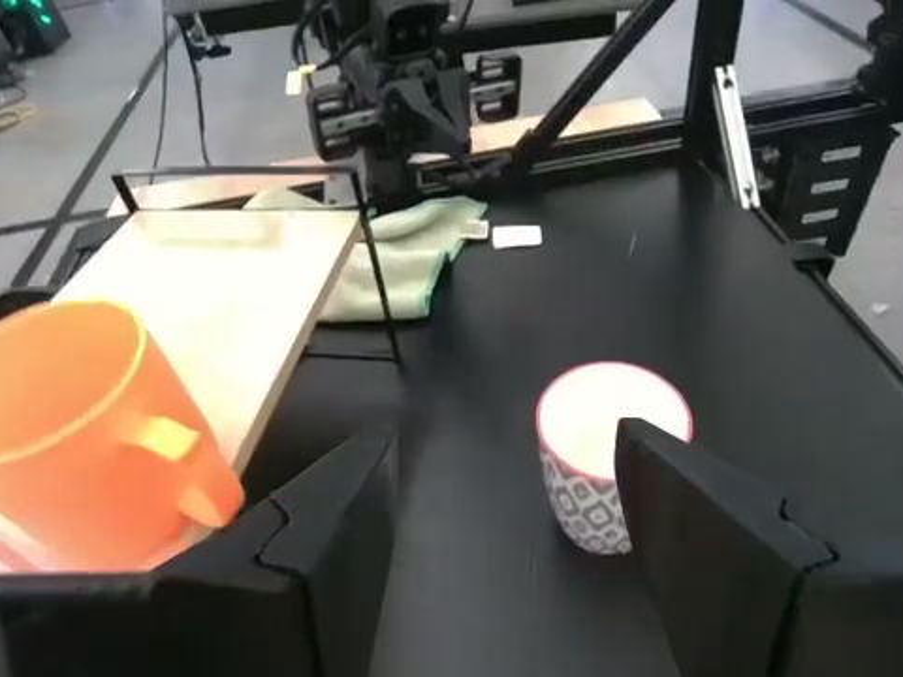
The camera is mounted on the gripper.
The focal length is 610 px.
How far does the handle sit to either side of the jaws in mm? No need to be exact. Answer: 105 to the left
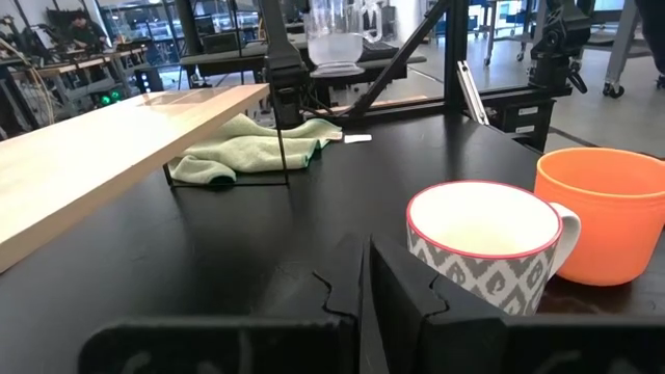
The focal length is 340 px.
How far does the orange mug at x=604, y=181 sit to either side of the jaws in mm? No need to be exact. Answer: 219 to the right
